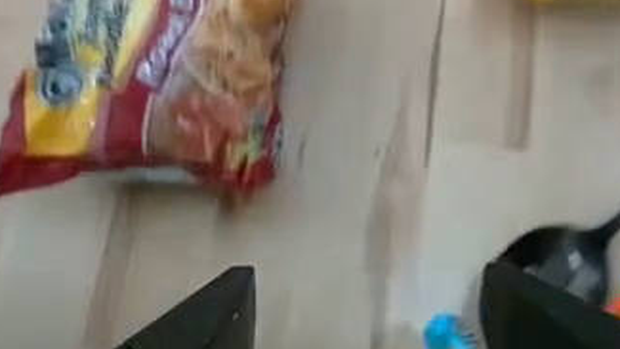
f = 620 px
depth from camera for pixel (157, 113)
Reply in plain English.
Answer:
Depth: 235mm.
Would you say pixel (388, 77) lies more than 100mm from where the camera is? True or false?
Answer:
true
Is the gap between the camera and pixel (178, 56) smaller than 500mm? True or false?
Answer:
true
